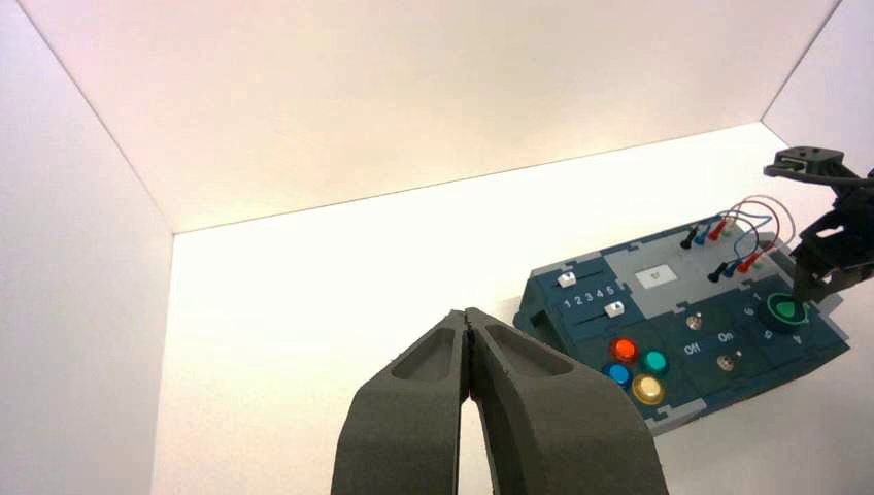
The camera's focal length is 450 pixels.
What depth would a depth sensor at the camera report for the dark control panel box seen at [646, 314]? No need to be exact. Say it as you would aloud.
fifty-three centimetres
